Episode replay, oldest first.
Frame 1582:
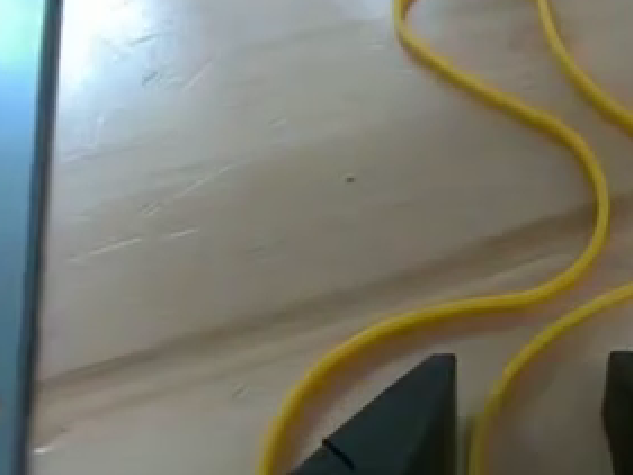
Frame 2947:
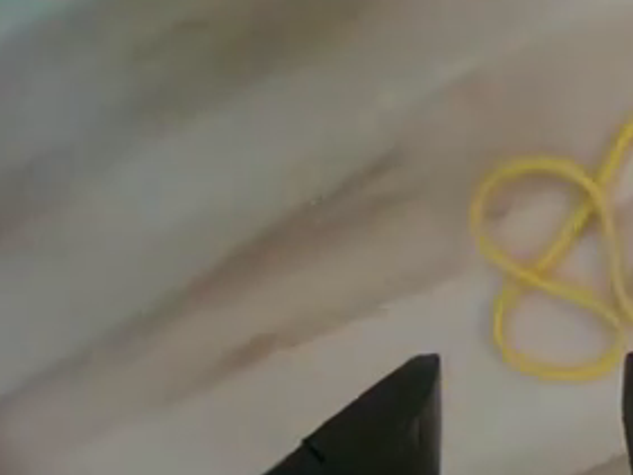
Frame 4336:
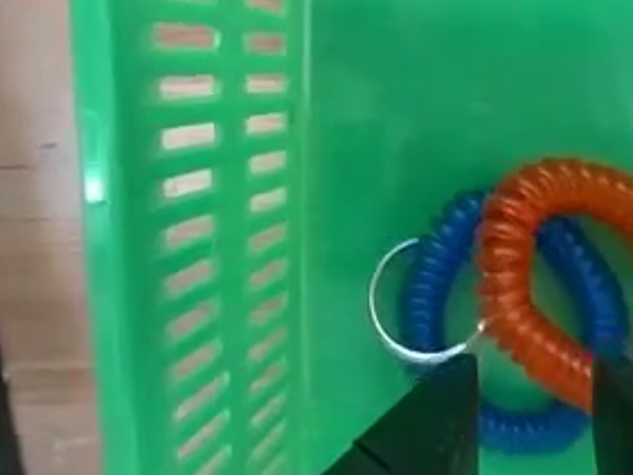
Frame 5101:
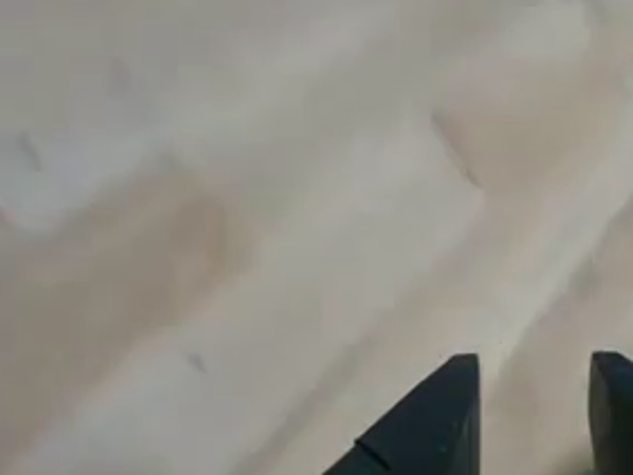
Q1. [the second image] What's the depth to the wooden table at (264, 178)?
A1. 6.4 inches

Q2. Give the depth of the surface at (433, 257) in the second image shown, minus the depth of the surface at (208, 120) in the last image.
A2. -3.6 inches

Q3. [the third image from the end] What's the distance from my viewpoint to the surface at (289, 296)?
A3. 7.0 inches

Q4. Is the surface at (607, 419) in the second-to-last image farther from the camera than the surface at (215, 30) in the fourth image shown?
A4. nope

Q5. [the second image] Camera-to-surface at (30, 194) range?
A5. 6.7 inches

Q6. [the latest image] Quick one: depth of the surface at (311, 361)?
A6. 9.8 inches

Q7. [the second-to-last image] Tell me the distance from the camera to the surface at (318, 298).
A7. 6.2 inches

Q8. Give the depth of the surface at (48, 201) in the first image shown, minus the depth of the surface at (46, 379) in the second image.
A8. -2.1 inches

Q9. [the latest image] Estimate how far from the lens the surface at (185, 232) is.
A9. 9.7 inches

